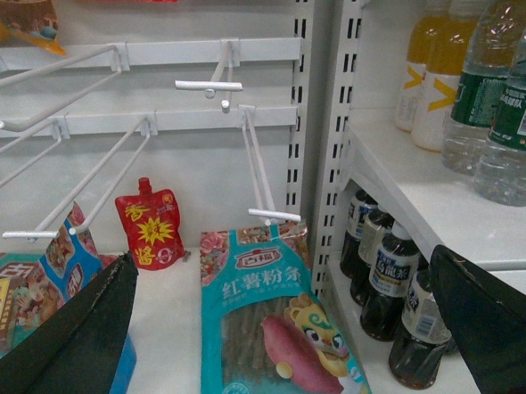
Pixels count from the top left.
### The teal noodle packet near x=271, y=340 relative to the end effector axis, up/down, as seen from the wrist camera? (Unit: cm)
32.5 down

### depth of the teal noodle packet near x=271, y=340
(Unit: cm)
45.1

